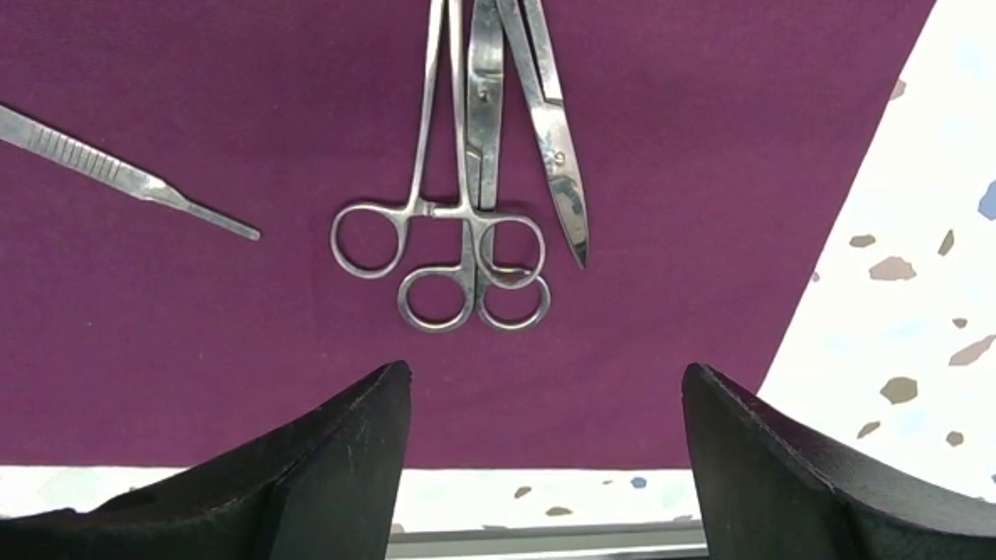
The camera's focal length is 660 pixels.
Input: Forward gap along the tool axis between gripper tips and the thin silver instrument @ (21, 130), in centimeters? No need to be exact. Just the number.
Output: 7
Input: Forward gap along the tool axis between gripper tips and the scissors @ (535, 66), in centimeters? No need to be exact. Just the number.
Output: 9
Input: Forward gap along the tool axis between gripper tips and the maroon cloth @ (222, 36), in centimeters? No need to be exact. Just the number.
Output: 9
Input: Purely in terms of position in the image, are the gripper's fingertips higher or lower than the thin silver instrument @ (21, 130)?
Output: Lower.
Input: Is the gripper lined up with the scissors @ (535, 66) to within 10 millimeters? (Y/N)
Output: N.
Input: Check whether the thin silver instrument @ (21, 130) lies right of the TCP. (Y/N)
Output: N.
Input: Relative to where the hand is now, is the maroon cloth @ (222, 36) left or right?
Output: left
